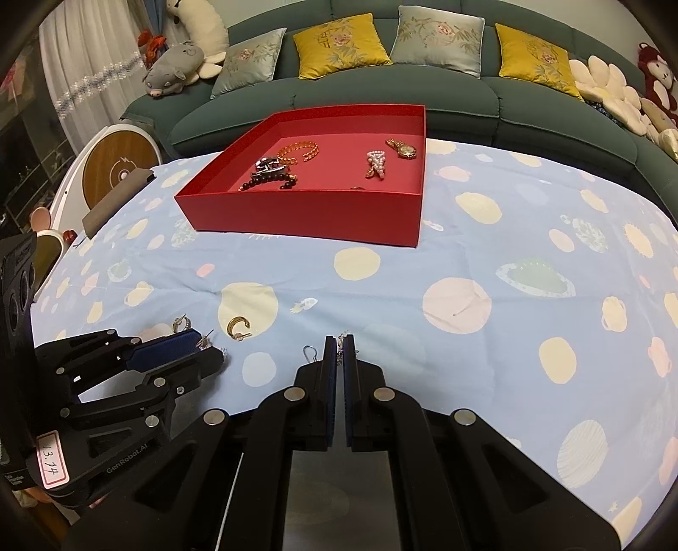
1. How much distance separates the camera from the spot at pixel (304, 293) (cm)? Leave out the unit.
18.4
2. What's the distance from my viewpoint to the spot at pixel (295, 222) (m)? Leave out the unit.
0.209
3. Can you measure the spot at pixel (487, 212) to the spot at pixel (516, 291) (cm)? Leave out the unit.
9.0
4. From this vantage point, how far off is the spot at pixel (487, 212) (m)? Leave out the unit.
0.210
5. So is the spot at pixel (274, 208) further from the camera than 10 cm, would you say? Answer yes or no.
yes
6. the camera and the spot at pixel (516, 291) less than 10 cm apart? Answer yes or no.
no
